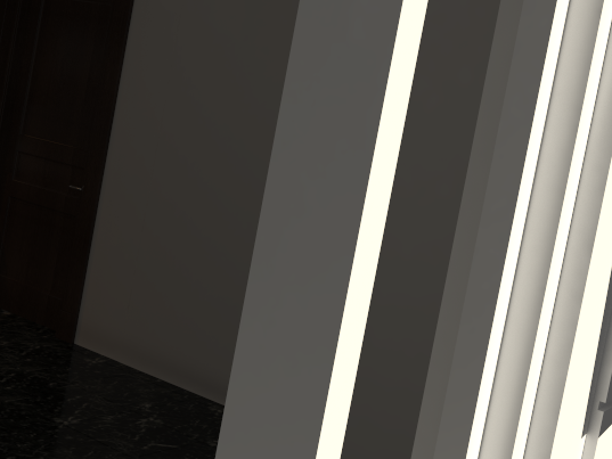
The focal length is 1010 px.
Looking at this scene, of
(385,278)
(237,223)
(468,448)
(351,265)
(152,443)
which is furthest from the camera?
(237,223)

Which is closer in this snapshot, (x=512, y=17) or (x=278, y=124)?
(x=278, y=124)

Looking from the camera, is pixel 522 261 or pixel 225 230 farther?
pixel 225 230

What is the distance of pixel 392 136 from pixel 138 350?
15.6ft

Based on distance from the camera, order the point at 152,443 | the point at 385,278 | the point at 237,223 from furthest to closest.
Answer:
the point at 237,223 > the point at 152,443 > the point at 385,278

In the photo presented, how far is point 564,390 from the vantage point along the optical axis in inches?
76.2

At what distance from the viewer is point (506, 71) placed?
199 cm

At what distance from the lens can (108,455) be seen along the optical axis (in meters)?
4.45

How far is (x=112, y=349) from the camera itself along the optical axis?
235 inches

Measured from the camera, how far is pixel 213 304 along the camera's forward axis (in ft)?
18.1

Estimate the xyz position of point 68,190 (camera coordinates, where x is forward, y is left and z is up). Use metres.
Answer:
(6.32, 1.49, 0.25)

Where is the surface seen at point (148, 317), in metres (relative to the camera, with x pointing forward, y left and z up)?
(5.79, 0.90, -0.50)

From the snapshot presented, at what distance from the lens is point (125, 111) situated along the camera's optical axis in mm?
5926

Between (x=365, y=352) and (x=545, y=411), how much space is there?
1.85m

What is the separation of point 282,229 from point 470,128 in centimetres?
235

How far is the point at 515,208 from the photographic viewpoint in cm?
185

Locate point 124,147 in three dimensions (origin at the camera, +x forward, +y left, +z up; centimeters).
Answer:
(593, 107, 49)

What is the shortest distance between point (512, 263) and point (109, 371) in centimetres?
414

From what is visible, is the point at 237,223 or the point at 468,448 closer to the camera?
the point at 468,448

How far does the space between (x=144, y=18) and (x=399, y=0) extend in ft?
15.9

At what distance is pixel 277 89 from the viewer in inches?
209

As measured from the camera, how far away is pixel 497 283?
1.87 m

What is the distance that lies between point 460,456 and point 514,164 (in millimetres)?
553
